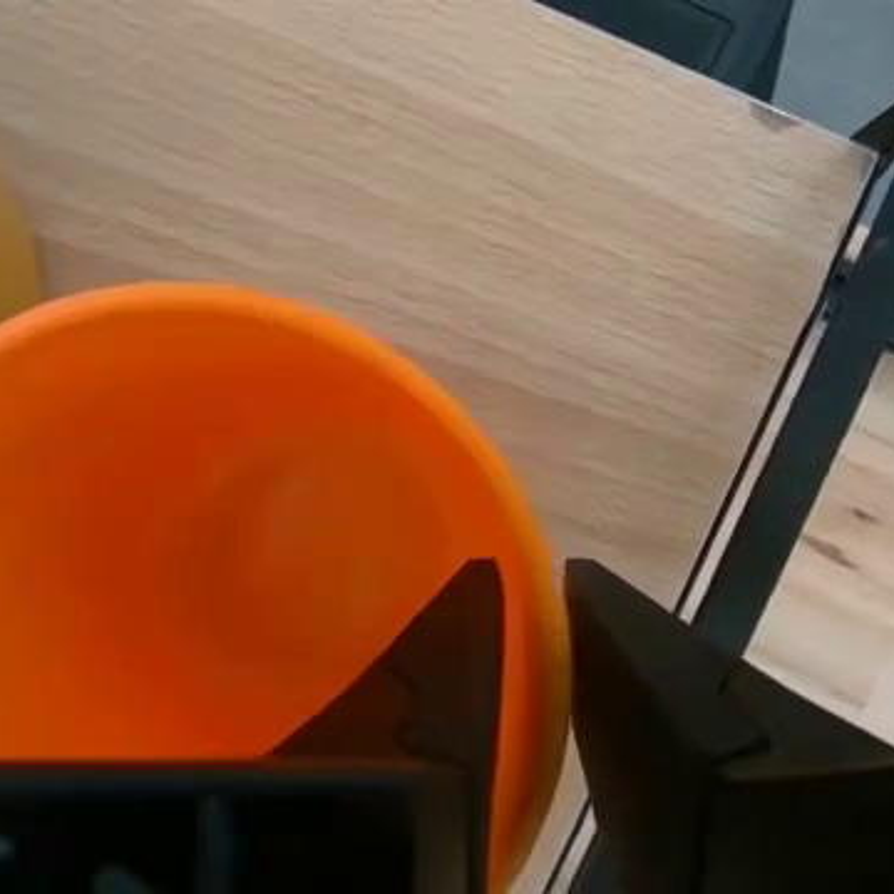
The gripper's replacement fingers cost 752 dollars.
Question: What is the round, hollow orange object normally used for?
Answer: Holding food or other items

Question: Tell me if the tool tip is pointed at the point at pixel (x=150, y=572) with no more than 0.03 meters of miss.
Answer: nope

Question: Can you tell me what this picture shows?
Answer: A dark two-fingered gripper is positioned with its fingers on either side of the rim of an orange bowl-like container on a light wooden surface, with part of something yellow at the left edge.

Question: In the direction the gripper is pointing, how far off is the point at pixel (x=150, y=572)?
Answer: 0.03 meters

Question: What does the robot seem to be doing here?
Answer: It seems to be grasping or releasing an orange bowl-like container by its rim.

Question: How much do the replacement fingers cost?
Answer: 752 dollars

